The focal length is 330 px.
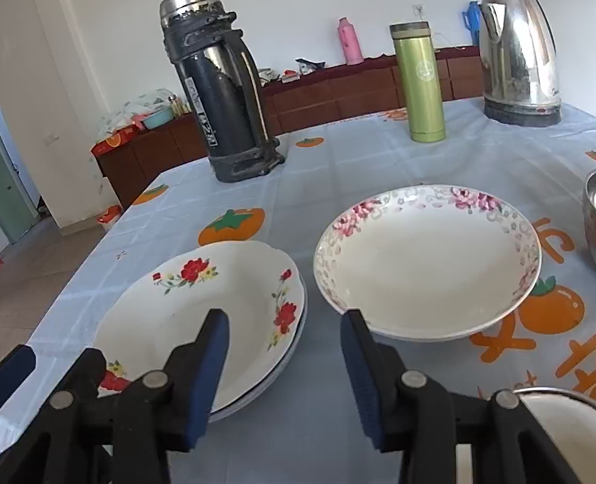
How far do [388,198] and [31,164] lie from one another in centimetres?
415.0

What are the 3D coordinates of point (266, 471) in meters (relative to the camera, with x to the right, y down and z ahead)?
(-0.016, 0.128, 0.148)

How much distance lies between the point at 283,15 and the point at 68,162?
2592 mm

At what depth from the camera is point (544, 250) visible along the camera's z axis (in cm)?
21.4

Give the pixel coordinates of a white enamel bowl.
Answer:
(578, 446)

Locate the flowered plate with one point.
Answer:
[207,303]

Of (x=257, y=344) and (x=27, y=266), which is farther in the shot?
(x=27, y=266)

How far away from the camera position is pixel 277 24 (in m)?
2.037

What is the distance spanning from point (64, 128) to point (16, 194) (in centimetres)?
311.2

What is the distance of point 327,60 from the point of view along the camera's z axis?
217.6cm

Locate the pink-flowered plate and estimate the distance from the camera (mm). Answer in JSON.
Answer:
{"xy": [429, 266], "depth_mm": 246}

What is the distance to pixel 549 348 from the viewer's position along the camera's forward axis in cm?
15.0

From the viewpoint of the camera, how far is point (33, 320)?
1.916m

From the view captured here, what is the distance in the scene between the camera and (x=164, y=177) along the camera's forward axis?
0.701m

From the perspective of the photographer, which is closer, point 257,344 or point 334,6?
point 257,344

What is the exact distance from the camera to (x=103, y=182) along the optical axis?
2846 millimetres

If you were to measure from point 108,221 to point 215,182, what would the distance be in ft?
8.772

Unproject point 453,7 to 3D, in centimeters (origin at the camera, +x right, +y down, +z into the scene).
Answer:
(123.0, -178.6, 180.0)

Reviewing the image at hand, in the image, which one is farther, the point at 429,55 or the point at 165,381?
the point at 429,55

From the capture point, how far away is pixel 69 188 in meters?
2.932
